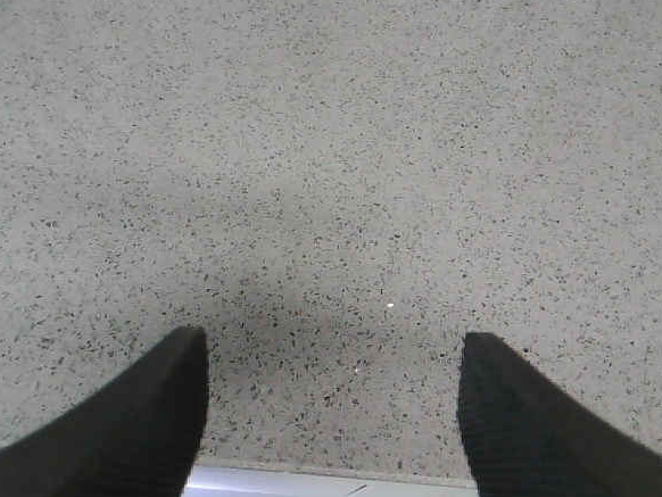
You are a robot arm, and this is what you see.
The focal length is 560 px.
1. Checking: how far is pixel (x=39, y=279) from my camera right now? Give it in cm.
30.8 cm
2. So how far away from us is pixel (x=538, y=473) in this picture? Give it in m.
0.080 m
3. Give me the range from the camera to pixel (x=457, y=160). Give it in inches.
14.1 in
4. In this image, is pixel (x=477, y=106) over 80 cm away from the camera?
no
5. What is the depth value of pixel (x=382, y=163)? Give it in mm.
355 mm
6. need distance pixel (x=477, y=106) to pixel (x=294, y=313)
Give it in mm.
192 mm
